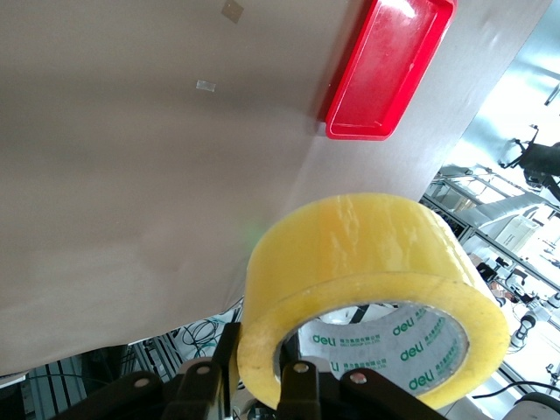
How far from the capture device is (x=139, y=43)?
43.0cm

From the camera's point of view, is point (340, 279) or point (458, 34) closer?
point (340, 279)

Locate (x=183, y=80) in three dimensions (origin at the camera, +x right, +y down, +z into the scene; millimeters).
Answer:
(-146, -196, 495)

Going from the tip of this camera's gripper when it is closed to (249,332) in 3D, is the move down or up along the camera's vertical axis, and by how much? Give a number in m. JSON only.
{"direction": "up", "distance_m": 0.019}

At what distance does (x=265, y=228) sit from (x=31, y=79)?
0.566 meters

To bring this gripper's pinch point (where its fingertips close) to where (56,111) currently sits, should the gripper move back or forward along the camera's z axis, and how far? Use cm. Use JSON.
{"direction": "forward", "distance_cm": 25.6}

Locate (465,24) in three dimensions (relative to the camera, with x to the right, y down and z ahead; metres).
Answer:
(0.455, -0.470, 0.836)

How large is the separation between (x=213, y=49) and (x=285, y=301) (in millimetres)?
477

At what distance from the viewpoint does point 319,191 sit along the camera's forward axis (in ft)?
2.958

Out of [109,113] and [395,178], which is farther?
[395,178]

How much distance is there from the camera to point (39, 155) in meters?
0.439

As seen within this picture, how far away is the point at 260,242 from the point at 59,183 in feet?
1.470

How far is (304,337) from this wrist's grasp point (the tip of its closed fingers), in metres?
0.028

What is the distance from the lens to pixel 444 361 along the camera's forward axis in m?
0.152

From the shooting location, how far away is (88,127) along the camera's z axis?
455 millimetres

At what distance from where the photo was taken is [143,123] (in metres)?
0.500

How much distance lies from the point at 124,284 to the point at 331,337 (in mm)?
606

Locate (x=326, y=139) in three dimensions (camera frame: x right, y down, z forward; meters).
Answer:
(0.102, -0.172, 0.787)

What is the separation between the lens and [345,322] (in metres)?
0.194

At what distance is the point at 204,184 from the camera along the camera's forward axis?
0.643 meters

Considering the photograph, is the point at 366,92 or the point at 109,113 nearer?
the point at 109,113

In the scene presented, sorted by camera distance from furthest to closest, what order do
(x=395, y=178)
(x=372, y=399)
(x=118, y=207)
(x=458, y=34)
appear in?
(x=395, y=178) > (x=458, y=34) > (x=118, y=207) > (x=372, y=399)

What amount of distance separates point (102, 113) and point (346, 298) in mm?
463

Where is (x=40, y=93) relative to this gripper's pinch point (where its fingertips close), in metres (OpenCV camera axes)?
(-0.277, -0.205, 0.235)

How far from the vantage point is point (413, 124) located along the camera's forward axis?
38.80 inches

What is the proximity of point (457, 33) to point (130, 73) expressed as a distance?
0.790 metres

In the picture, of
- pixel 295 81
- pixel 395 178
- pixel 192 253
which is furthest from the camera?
pixel 395 178
